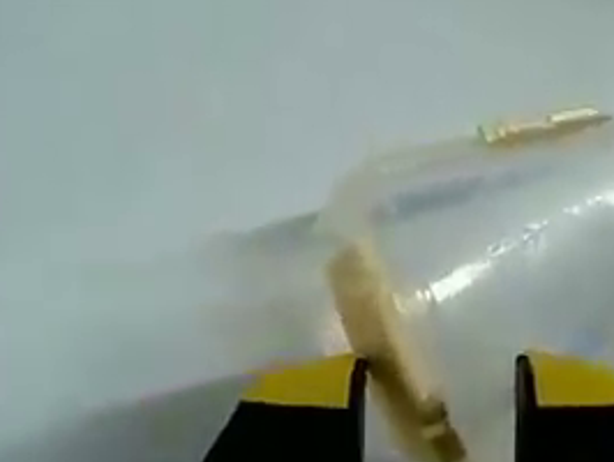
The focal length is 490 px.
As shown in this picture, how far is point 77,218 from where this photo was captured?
16.9 cm

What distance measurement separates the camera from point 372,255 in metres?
0.12

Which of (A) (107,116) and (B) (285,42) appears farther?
(B) (285,42)

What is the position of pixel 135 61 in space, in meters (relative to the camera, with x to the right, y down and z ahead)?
(-0.079, -0.068, 0.196)

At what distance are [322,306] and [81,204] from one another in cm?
10.0

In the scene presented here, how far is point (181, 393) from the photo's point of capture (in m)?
0.16

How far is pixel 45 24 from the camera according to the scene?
18.3 centimetres

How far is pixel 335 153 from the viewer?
21.9 centimetres

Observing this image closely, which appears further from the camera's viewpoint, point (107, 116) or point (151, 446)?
point (107, 116)

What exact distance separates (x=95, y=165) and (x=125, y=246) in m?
0.03

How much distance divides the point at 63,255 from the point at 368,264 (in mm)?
113

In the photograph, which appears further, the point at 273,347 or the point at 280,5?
the point at 280,5

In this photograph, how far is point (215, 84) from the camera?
0.681 ft

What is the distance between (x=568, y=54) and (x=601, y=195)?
223mm

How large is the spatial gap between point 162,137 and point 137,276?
2.22 inches

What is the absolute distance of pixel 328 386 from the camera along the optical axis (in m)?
0.10

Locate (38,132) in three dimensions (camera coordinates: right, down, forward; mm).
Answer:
(-110, -32, 172)

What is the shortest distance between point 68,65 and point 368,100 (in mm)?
145

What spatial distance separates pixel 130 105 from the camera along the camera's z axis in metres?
0.19

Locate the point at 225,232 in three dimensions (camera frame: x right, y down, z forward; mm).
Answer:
(-32, 1, 189)

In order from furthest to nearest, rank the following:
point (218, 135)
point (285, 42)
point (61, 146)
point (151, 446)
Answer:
point (285, 42) → point (218, 135) → point (61, 146) → point (151, 446)

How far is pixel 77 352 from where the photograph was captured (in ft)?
0.51

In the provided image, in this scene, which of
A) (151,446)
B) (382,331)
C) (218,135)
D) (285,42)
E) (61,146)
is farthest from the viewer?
(285,42)
